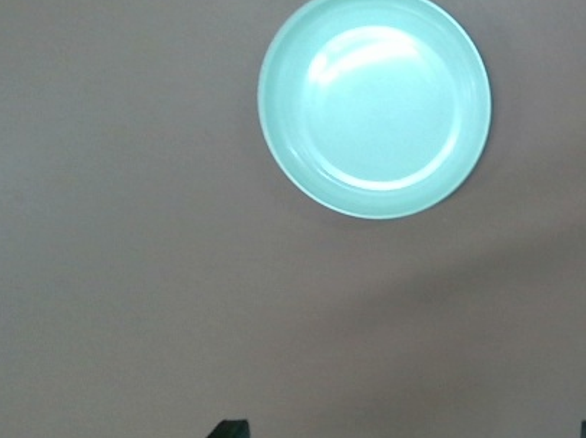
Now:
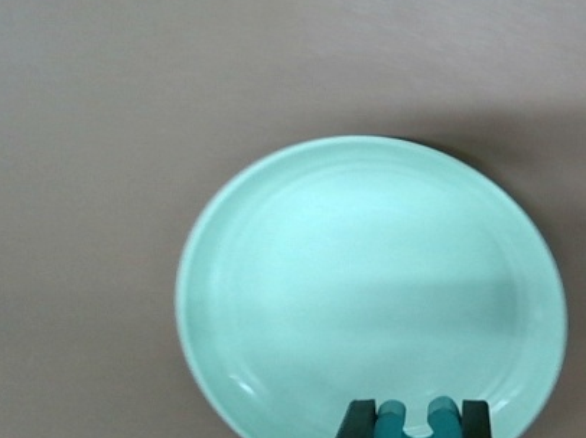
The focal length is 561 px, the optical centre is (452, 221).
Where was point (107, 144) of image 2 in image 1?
[195, 53]
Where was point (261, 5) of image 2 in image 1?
out of view
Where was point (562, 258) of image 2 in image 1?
[475, 40]
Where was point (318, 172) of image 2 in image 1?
[320, 27]
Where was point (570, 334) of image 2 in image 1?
[496, 87]
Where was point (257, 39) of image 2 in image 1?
out of view
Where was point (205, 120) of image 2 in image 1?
[248, 20]
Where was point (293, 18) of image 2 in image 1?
out of view
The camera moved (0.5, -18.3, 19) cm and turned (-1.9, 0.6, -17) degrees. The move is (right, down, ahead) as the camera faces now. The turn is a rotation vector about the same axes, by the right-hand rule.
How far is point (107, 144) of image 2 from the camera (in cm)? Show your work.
Same point in image 1: (195, 53)
Lens distortion: small
With the camera's turn undone = (195, 53) rotated by (1.9, -0.6, 17) degrees = (249, -38)
Disparity in y = -38 − 144 = -182 px
Pixels from centre = -38 − 221 = -259 px
Depth = (focal length × move down − pixels from centre × move ahead) / disparity = (561 × (-18.3) − (-259) × 19) / (-182) = (-10266.3 − (-4921)) / (-182) = -5345.3 / (-182) = 29.4 cm
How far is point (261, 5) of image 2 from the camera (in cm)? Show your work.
Same point in image 1: out of view, so can't triangulate
Estimated depth ≈ 26.8 cm
